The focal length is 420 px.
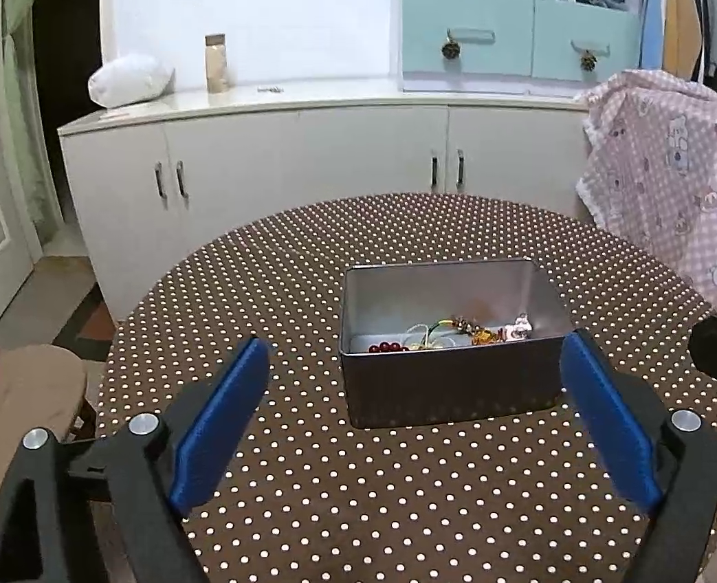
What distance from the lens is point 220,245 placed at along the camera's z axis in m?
0.48

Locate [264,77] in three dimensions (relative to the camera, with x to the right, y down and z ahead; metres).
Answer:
(-0.349, -0.727, 1.322)

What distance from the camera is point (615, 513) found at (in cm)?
19.0

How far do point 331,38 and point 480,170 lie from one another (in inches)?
27.73

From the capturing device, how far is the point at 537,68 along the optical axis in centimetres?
98.6

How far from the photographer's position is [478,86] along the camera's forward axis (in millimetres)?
1025

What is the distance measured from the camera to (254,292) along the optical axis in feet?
1.32

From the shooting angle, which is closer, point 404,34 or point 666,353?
point 666,353

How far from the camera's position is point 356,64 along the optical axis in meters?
1.30

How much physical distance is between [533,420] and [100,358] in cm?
150.8

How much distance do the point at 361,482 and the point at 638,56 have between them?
4.361ft

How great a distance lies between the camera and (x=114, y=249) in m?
1.20

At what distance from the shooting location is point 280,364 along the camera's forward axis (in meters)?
0.32

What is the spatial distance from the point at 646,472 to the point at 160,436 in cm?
9.3

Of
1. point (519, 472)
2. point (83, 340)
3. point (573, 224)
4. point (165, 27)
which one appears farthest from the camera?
point (83, 340)

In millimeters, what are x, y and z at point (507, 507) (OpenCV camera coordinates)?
(79, 127, 211)

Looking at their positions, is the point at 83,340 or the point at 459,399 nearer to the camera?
the point at 459,399
